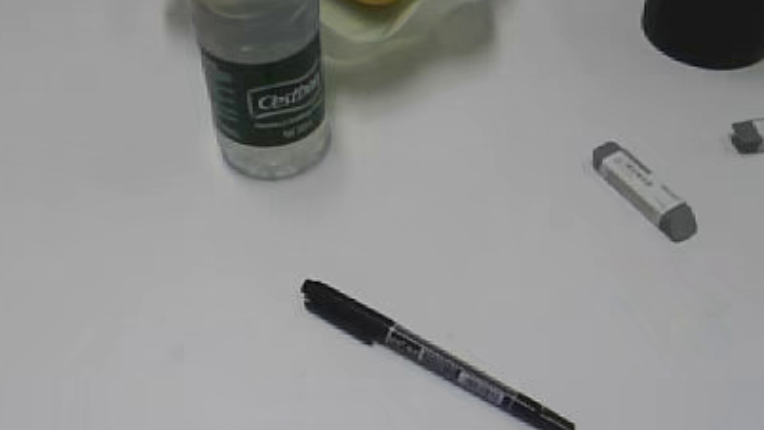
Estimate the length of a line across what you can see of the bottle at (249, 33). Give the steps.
Physical size ~ 5.4 cm
Edges: (199, 41), (317, 23)
Size in pixels = sqrt((317 - 199)**2 + (41 - 23)**2) = 119 px
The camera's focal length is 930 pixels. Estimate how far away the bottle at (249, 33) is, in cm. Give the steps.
Depth = focal length * physical size / size in pixels = 930 * 5.4 / 119 = 42.2 cm
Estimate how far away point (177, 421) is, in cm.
40.3
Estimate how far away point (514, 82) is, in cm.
53.0
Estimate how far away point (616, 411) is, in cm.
40.5
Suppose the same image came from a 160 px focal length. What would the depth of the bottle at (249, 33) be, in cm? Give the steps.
Depth = focal length * physical size / size in pixels = 160 * 5.4 / 119 = 7.3 cm
